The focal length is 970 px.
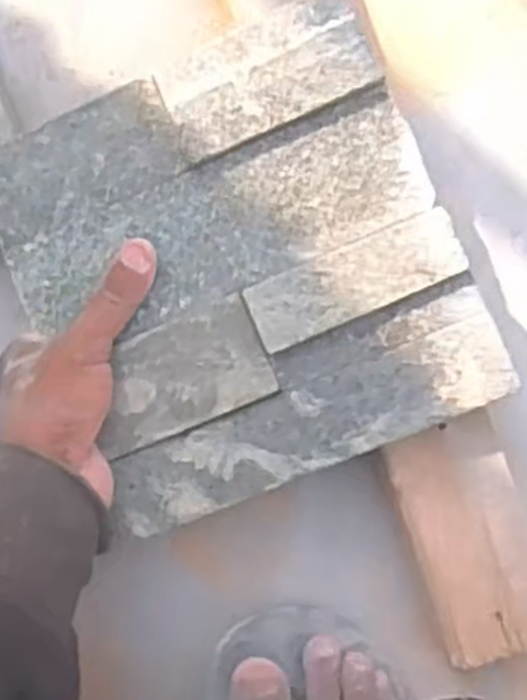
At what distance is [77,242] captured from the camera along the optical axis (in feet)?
1.491

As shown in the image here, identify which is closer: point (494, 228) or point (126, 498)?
point (126, 498)

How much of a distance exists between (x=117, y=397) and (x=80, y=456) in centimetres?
3.8

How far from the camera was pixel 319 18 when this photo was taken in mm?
441

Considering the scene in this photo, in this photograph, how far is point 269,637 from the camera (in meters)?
0.471

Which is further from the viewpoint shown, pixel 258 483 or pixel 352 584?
pixel 352 584

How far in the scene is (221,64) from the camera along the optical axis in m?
0.444

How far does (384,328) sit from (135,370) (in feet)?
0.381

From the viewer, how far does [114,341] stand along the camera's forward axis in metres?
0.443

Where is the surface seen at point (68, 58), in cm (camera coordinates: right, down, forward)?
(-10.3, -15.5, 50.4)

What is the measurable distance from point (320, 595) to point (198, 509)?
0.101 m

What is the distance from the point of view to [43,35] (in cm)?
50.4

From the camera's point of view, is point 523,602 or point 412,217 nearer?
point 412,217

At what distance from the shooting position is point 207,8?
1.643 ft

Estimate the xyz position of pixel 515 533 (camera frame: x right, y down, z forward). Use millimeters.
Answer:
(121, 88, 478)

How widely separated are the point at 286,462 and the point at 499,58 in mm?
234

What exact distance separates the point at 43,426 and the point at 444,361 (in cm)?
18.1

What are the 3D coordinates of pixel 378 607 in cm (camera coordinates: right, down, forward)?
(5.9, 13.4, 51.3)

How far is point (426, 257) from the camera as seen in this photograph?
1.417 ft

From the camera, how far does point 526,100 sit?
0.499 m

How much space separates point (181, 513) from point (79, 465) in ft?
0.199
